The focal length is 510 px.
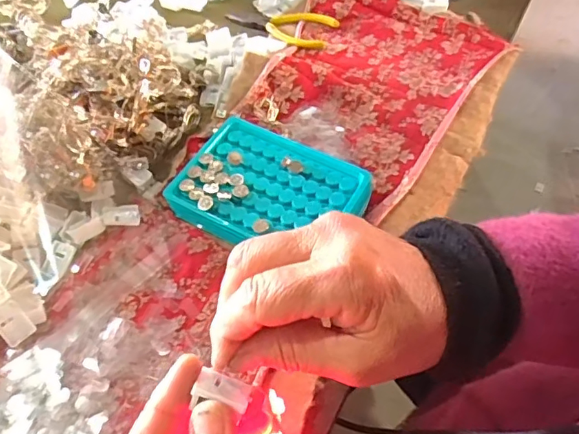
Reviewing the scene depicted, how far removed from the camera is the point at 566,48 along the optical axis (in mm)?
1539

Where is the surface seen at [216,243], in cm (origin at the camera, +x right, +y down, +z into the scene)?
(-5.6, 2.1, 39.7)

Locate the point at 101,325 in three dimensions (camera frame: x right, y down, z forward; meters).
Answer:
(-0.133, 0.077, 0.363)

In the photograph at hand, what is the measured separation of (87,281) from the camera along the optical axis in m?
0.383

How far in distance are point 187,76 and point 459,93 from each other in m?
0.257

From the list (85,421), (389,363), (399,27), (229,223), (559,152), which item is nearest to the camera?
(389,363)

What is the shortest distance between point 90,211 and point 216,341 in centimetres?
22.8

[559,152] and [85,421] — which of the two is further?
[559,152]

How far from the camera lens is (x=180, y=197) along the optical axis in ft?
1.276

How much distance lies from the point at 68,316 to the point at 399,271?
252 mm

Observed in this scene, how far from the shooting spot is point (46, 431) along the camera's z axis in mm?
325

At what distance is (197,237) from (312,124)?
0.148m

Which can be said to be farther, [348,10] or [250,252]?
[348,10]

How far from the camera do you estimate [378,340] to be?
227mm

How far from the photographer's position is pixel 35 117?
0.394 meters

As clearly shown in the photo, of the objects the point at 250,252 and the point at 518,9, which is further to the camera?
the point at 518,9

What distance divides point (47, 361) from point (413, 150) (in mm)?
328

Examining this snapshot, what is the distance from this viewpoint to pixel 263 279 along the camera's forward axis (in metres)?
0.229

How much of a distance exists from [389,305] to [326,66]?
33.4cm

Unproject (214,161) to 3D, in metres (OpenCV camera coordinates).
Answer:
(-0.059, -0.044, 0.405)

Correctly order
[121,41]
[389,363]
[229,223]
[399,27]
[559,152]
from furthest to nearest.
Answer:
[559,152] > [399,27] > [121,41] > [229,223] > [389,363]

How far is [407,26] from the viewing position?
21.07 inches

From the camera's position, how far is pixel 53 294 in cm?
38.0
